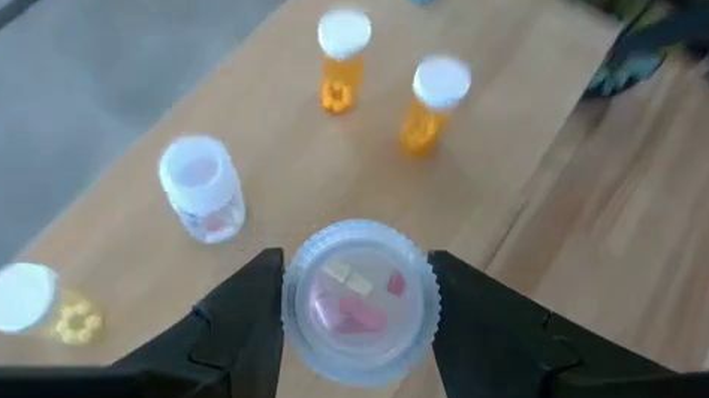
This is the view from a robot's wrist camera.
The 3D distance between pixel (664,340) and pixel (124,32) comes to 159.2 cm.
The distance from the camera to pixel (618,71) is 42.6 cm.
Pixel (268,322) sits 7.7 cm from the camera.
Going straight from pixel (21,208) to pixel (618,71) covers 137.5 cm.
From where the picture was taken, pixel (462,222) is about 27.6 cm away.
